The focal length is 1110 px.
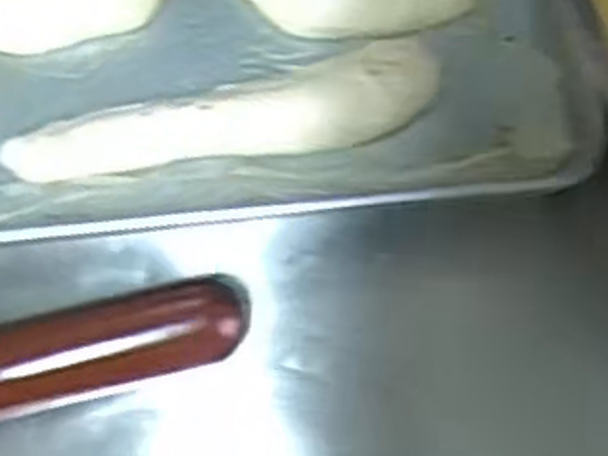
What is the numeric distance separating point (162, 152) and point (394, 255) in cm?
35.4

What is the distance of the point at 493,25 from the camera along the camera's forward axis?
0.544m

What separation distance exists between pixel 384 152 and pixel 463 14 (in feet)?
0.281

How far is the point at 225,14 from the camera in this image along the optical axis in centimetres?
55.8

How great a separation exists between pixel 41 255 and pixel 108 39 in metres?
0.113

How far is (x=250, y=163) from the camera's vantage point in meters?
0.523

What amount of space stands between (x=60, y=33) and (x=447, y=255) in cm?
37.3

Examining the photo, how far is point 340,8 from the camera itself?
0.544 m

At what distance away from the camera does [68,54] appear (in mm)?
551

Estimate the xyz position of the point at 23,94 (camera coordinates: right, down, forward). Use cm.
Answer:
(-13.8, -6.6, 55.0)

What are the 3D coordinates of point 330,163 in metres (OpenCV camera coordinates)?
(0.013, -0.030, 0.518)

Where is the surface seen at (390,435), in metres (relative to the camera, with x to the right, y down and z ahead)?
(0.068, 0.163, 0.865)

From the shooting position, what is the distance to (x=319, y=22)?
0.548m

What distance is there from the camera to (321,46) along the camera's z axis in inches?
21.69

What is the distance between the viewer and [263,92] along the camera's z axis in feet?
1.711

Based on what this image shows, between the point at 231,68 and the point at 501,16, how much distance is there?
0.136m

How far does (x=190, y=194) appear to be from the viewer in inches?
20.73

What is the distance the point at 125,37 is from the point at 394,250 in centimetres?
34.9
